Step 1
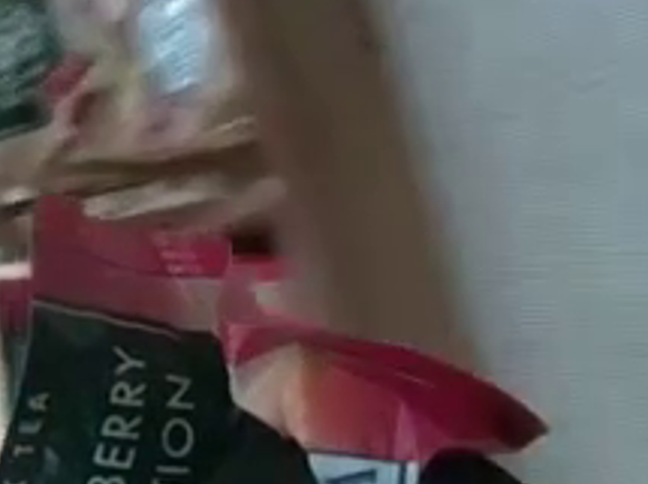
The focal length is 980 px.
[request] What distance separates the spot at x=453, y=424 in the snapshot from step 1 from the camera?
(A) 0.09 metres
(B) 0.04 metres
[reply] A
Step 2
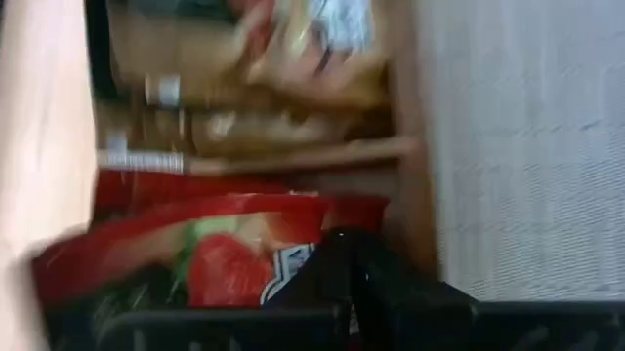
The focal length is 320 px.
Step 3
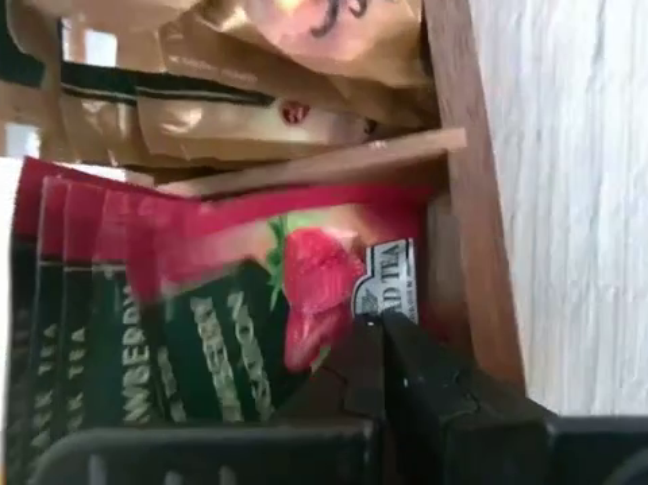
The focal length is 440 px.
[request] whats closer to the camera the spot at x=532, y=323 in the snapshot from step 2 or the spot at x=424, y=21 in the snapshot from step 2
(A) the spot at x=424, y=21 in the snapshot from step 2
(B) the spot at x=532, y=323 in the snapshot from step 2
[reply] B
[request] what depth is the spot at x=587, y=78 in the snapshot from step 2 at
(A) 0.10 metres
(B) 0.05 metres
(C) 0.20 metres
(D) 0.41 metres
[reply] A
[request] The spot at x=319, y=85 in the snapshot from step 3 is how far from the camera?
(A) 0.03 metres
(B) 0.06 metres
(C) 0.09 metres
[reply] C
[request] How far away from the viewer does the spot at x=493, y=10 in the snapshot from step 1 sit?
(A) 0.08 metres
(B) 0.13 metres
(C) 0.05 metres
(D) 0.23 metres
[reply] D
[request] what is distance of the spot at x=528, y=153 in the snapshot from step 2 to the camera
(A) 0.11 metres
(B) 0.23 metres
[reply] A
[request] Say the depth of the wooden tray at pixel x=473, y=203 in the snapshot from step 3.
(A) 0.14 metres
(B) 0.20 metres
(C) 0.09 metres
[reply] C
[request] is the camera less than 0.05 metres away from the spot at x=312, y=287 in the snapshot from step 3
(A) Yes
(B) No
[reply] B
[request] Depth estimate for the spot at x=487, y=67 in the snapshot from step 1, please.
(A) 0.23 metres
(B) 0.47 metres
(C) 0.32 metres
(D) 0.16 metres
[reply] A
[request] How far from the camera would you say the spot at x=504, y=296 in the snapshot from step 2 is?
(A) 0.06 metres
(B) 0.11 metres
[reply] B
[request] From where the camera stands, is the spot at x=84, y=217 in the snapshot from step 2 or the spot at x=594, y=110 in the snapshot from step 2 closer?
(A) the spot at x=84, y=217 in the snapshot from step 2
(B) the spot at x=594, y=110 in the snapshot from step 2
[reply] B
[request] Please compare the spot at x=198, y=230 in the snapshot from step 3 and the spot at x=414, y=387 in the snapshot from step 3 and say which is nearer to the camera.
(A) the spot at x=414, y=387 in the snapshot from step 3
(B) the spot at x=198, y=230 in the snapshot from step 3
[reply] A
